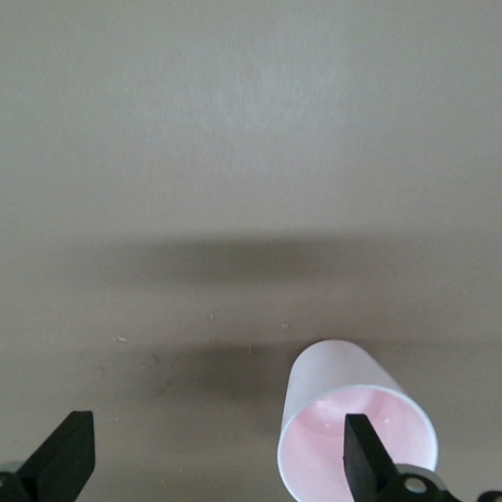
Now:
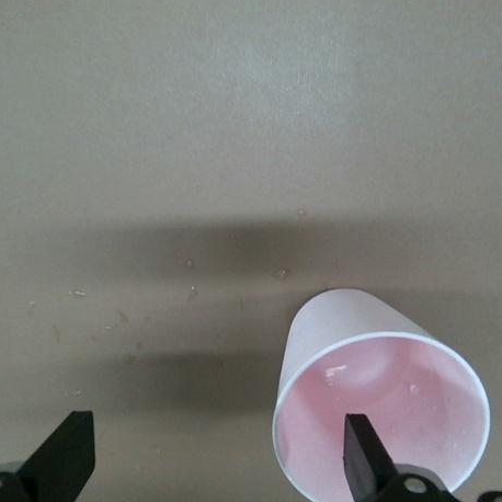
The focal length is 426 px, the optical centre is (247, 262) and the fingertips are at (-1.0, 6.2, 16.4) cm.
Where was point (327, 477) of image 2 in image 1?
[321, 491]
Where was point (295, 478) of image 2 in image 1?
[295, 491]
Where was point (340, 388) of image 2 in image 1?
[332, 424]
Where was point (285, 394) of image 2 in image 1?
[288, 426]
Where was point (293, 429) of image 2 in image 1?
[294, 454]
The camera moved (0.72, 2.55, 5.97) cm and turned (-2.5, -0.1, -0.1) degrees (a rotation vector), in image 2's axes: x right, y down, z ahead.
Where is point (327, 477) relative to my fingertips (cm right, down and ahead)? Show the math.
Same point in image 1: (321, 491)
Lens distortion: small
With the camera's turn undone = (321, 491) rotated by (2.5, 0.1, 0.1) degrees = (320, 468)
Parallax in y = 468 - 477 = -9 px, too small to triangulate
Estimated depth ~ 17.7 cm
Right of the camera = (x - centre x) * depth / focal length = (327 - 247) * 17.7 / 426 = 3.3 cm
Down from the camera = (y - centre y) * depth / focal length = (477 - 262) * 17.7 / 426 = 8.9 cm
From the fingertips = (right, down, depth) - fingertips = (3.3, 8.9, 17.7) - (-1.0, 6.2, 16.4) = (4.3, 2.7, 1.3) cm
Would the fingertips close on that exact spot? no
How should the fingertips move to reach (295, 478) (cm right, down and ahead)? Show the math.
Same point in image 1: (295, 491)
Lens distortion: small, but the shift is too small to rely on once the turn is undone
Estimated depth ~ 16.1 cm
Right of the camera = (x - centre x) * depth / focal length = (295 - 247) * 16.1 / 426 = 1.8 cm
Down from the camera = (y - centre y) * depth / focal length = (478 - 262) * 16.1 / 426 = 8.2 cm
From the fingertips = (right, down, depth) - fingertips = (1.8, 8.2, 16.1) - (-1.0, 6.2, 16.4) = (2.8, 2.0, -0.3) cm
Would the fingertips close on that exact spot? no
